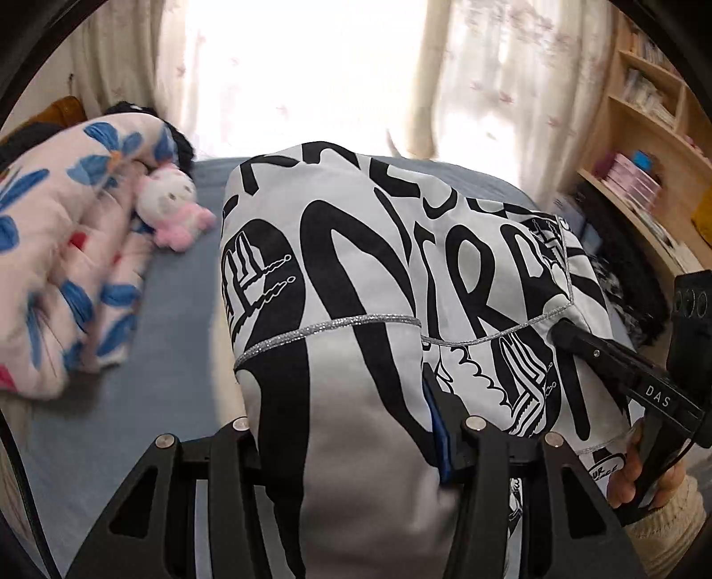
**How far off is pixel (554, 181) from pixel (415, 456)? (Unit: centimetres) Number only.**
147.9

**For this image, determine the depth of pixel (365, 126). (Unit: centimetres) Number only.**
85.6

**Give me the range from the camera to pixel (159, 140). (Unit: centimetres) Number only.**
45.1

**What's the length of the vector from pixel (365, 126) to pixel (378, 112)? (Unit: centimetres) Number only.**
7.4

**Which sits closer to the camera, pixel (390, 105) or pixel (415, 456), in this frame?**
pixel (415, 456)

**Estimate depth: pixel (517, 443). (Unit: centimetres) Number only.**
6.8

**Say which is more distant from the camera: pixel (378, 112) or pixel (554, 181).**
pixel (554, 181)

